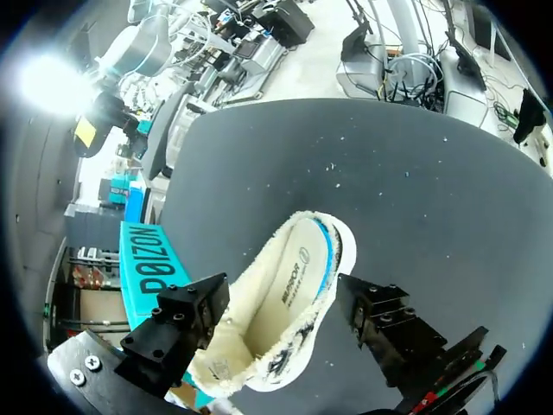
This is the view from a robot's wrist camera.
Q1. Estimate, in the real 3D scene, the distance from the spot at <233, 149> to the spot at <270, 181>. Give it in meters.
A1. Roughly 0.131 m in a straight line.

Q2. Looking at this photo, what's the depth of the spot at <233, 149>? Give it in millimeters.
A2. Close to 326 mm.

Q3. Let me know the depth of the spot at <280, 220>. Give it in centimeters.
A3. 23.4 cm, roughly.

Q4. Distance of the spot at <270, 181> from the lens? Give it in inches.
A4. 10.0 in, roughly.

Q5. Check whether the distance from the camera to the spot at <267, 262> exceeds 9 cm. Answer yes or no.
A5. Yes

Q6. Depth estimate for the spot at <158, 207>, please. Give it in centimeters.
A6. The spot at <158, 207> sits about 144.4 cm away.

